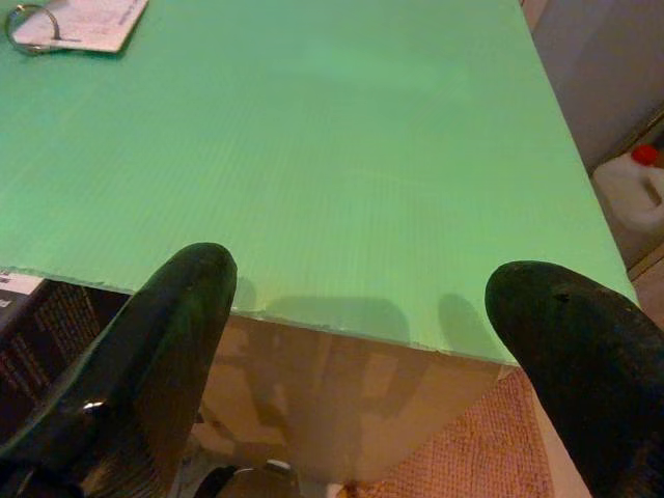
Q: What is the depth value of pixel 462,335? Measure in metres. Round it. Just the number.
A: 0.16
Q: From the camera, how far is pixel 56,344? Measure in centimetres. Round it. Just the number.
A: 15
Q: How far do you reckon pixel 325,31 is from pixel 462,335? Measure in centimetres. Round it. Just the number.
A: 23
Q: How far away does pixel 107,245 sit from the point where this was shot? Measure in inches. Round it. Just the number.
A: 6
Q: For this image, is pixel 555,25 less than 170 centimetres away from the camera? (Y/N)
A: Y
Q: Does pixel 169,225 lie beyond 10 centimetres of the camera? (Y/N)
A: Y
